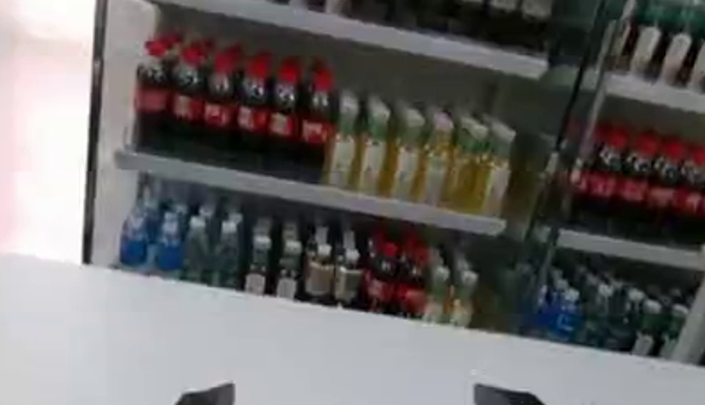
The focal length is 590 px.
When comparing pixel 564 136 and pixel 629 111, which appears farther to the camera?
pixel 629 111

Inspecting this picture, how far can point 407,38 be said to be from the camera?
4.156ft

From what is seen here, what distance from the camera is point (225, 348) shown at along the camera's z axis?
0.48 meters

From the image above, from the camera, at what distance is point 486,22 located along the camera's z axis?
1345 millimetres

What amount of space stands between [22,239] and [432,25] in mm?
1524

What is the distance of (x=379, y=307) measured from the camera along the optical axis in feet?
4.63

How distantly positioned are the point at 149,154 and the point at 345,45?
0.60 metres

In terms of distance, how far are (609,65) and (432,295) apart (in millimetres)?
618

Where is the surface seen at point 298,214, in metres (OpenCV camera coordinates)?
(-0.143, 0.035, 1.563)

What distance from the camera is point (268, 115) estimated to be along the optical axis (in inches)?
51.06

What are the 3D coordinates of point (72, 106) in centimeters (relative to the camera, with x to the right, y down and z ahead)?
(-88.5, -30.3, 184.2)

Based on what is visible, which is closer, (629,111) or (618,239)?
(618,239)

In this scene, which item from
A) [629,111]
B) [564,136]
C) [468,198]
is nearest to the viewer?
[564,136]

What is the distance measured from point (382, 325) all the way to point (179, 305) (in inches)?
7.83

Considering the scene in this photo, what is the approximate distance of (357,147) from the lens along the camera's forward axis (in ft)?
4.38

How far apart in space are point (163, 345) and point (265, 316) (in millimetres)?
110

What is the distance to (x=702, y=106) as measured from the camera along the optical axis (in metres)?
1.39

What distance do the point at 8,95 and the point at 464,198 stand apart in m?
1.45

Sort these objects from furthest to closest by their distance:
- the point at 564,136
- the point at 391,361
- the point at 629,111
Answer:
the point at 629,111, the point at 564,136, the point at 391,361

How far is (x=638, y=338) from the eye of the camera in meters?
1.49

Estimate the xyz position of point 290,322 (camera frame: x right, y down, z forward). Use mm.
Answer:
(-60, 114, 550)

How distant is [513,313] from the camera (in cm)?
132.6

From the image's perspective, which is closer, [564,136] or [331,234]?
[564,136]
